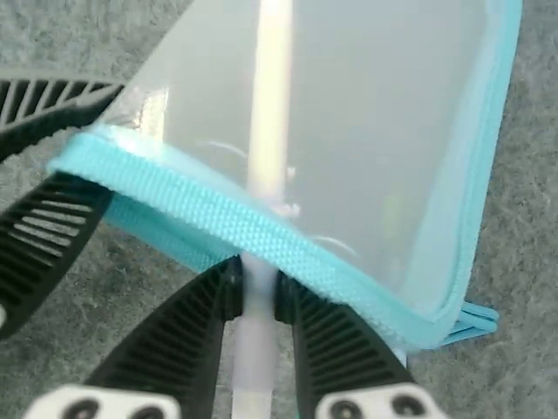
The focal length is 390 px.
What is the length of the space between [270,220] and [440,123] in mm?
122

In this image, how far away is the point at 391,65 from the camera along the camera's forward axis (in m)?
0.179

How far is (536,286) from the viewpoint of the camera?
0.249 m

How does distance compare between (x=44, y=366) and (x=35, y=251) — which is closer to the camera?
(x=35, y=251)

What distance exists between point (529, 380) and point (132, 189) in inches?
10.72

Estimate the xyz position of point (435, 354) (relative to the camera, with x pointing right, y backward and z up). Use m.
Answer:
(0.093, -0.248, -0.091)

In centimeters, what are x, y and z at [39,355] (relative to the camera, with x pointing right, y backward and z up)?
(-14.3, -22.8, -8.4)

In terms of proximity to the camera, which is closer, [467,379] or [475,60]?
[475,60]

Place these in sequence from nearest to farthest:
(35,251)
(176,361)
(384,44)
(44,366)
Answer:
(176,361) → (35,251) → (384,44) → (44,366)

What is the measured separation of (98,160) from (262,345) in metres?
0.076

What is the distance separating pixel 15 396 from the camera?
9.02 inches

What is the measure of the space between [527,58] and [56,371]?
33.3 cm

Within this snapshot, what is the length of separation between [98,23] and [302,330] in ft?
0.654

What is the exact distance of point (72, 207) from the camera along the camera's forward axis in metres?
0.124

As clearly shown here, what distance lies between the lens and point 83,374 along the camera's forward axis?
0.757 feet

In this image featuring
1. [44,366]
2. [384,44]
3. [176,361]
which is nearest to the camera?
[176,361]

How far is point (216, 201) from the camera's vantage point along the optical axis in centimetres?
10.1

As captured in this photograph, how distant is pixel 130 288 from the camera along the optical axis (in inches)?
8.92

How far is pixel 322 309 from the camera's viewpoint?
0.334ft

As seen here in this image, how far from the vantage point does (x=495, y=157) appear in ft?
0.781

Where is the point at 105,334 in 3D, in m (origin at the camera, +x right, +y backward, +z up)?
(-0.105, -0.229, -0.072)

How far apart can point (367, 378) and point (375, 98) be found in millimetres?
133

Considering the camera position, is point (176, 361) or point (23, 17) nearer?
point (176, 361)
